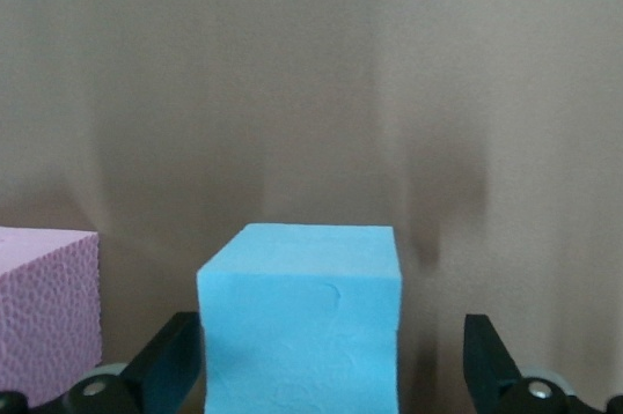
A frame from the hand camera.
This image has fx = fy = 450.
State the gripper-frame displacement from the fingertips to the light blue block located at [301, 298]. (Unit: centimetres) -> left: 0.6 cm; up: 2.9 cm; back: 3.4 cm
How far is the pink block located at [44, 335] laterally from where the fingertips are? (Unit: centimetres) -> left: 10.4 cm
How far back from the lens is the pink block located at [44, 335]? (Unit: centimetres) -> approximately 16.1 cm
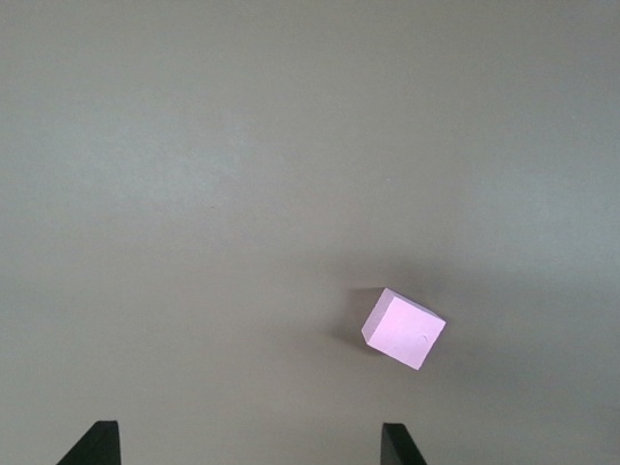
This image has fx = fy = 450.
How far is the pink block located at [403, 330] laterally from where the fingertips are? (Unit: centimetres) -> right: 14.3 cm
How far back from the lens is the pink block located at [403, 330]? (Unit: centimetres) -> approximately 47.3 cm
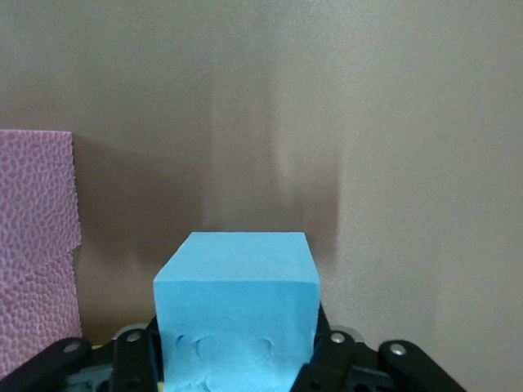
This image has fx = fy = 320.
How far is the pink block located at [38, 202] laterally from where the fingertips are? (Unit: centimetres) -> left: 8.7 cm
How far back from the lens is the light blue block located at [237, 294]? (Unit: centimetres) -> approximately 11.1 cm
